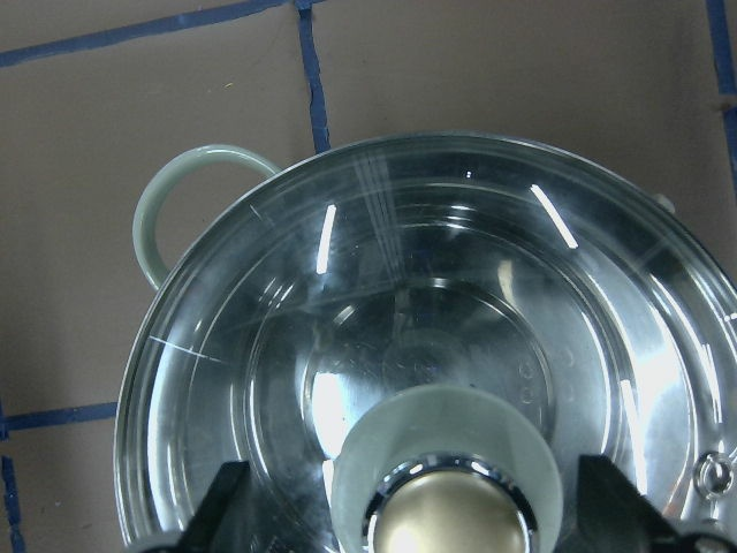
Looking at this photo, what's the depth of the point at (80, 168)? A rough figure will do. 0.34 meters
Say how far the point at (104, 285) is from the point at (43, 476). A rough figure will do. 0.13 meters
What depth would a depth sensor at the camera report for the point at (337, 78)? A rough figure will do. 0.33 meters
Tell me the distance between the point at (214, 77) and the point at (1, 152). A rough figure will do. 0.15 meters
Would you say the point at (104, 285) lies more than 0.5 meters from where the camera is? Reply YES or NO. NO
